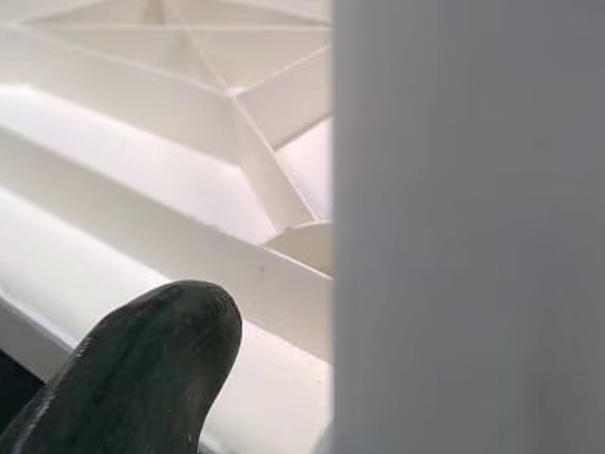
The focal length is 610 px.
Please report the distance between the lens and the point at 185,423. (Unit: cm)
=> 7.5 cm
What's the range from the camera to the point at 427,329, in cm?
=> 5.6 cm
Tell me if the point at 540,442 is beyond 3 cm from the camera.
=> yes
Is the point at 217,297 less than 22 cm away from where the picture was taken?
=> yes
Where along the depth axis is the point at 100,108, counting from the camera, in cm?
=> 29.5 cm
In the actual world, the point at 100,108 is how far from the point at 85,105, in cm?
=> 1.0 cm
